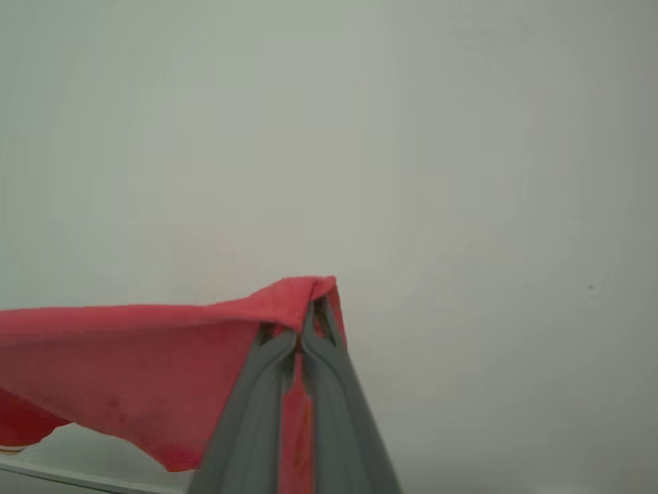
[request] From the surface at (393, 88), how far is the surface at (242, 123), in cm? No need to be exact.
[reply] 18 centimeters.
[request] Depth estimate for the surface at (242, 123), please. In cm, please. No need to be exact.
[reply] 40 centimeters.
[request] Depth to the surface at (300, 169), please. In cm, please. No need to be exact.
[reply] 40 centimeters.
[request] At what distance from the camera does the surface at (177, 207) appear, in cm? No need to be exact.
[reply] 42 centimeters.
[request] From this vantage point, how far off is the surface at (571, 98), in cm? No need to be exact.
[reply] 37 centimeters.
